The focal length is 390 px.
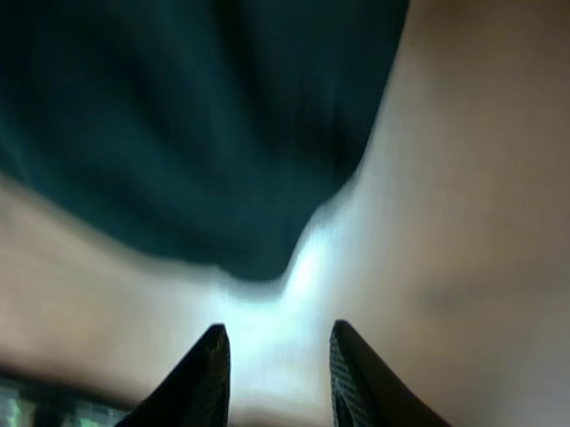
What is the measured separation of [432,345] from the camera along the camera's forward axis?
0.196 meters

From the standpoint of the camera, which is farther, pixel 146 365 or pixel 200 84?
pixel 146 365

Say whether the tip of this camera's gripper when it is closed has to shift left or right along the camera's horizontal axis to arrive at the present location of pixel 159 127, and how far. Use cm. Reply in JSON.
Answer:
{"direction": "left", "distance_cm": 4.8}

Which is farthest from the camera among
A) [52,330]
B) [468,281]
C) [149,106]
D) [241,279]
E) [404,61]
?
[52,330]

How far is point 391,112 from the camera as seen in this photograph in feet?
0.453

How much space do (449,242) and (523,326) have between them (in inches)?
2.38

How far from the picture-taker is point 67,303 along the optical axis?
227mm

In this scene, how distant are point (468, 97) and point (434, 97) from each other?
0.037 ft

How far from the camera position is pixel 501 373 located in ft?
0.651

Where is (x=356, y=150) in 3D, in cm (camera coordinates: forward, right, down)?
(14.8, 2.7, -2.4)

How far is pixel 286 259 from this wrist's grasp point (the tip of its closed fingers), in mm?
88

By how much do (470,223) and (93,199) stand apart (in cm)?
16.9

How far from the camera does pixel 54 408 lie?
30.1cm

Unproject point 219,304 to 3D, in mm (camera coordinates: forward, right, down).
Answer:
(206, -35, 49)

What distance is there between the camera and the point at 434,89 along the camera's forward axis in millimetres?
132

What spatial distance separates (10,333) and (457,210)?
0.287 m

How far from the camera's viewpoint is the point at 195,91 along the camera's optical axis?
144 millimetres

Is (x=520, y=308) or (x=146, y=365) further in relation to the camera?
(x=146, y=365)

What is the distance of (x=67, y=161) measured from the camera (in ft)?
0.562

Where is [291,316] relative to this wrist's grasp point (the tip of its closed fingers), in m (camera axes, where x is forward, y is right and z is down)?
(0.107, 0.006, 0.019)

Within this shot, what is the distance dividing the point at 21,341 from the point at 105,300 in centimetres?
9.2

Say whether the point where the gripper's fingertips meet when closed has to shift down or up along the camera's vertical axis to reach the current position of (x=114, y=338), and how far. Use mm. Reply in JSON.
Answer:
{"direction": "down", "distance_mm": 44}

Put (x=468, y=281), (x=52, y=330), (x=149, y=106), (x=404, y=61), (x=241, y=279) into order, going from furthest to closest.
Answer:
1. (x=52, y=330)
2. (x=241, y=279)
3. (x=468, y=281)
4. (x=149, y=106)
5. (x=404, y=61)

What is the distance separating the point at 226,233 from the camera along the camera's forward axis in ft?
0.588

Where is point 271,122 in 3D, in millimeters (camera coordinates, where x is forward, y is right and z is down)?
(147, -5, -35)

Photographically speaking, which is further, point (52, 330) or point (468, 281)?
point (52, 330)

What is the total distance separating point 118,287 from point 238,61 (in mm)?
145
